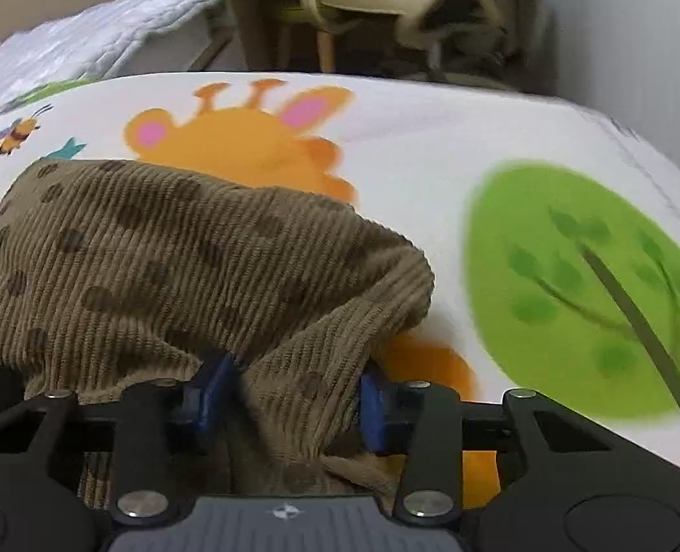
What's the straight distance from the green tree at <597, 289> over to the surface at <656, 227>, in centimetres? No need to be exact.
7
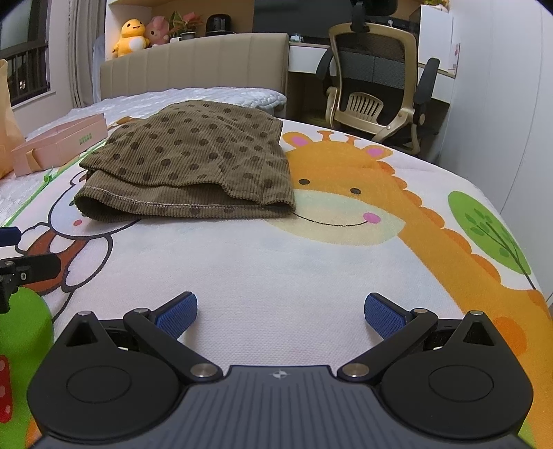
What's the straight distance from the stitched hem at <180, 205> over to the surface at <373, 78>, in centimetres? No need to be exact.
126
